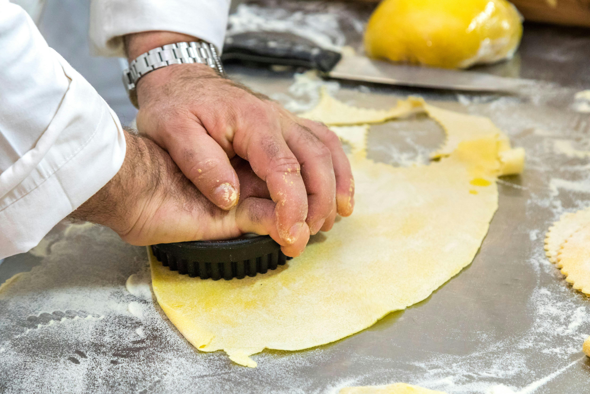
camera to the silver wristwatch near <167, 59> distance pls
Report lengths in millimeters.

470 mm

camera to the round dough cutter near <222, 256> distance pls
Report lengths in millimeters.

392 mm

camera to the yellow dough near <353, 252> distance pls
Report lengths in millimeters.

433 mm

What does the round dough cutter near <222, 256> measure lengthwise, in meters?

0.082 m

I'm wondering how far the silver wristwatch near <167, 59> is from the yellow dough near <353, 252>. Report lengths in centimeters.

19.1 cm

